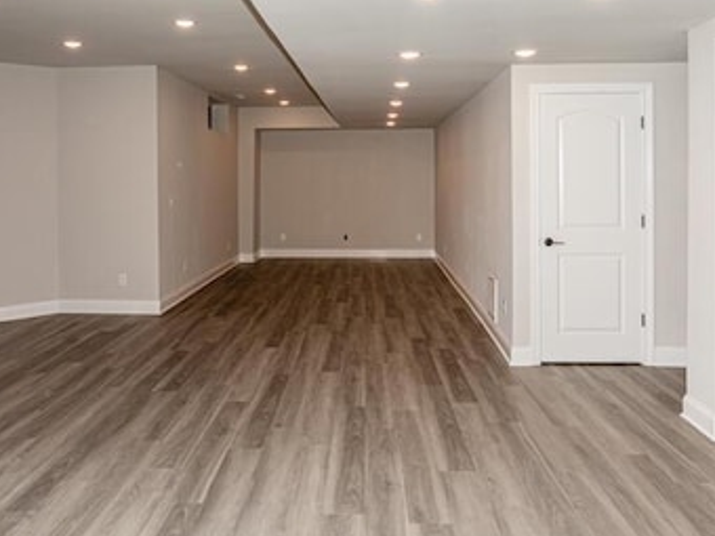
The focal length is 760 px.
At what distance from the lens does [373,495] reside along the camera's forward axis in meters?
3.34

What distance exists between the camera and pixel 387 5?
12.5 ft

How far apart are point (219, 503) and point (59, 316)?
16.5ft

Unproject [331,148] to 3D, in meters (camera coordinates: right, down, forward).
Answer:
(-0.48, -2.15, 13.59)

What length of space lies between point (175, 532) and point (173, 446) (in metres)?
1.02

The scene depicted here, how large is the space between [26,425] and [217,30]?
3.06m

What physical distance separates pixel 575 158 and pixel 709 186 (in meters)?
1.66

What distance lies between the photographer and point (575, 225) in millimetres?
5849

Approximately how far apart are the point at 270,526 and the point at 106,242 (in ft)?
17.5

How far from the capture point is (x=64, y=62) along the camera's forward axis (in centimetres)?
710

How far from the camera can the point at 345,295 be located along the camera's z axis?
9.37 metres

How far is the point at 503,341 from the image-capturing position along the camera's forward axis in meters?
6.30

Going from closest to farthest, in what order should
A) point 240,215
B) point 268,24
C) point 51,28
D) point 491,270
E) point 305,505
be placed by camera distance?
point 305,505, point 268,24, point 51,28, point 491,270, point 240,215

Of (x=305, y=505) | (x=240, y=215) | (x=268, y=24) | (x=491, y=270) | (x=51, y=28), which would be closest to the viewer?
(x=305, y=505)

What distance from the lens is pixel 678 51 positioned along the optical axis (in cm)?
514

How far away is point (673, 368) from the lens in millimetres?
5774

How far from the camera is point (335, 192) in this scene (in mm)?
13626

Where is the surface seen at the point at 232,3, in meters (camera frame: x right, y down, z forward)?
(-0.78, -1.65, 4.69)

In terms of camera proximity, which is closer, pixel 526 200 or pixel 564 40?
pixel 564 40

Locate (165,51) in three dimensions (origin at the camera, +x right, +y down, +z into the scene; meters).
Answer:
(-1.67, -1.88, 6.52)

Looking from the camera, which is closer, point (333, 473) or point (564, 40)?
point (333, 473)

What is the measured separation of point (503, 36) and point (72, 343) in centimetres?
425

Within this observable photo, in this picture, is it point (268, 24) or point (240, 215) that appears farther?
point (240, 215)
